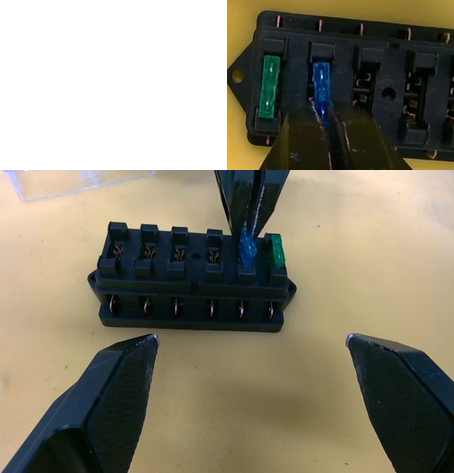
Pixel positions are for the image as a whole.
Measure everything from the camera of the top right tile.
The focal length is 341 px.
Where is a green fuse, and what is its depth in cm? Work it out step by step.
Location: (269, 87)
Edge pixels: (266, 118), (272, 55)
Size in the image = √((272 − 266)² + (118 − 55)²) = 63 px
Actual size ≈ 2.0 cm
Depth = focal length × actual size / size in the image = 341 × 2.0 / 63 = 10.8 cm
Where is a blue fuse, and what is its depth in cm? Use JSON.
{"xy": [321, 81], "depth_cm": 10.8}
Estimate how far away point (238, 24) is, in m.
0.131
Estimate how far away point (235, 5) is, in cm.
13.1
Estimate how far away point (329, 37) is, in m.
0.113
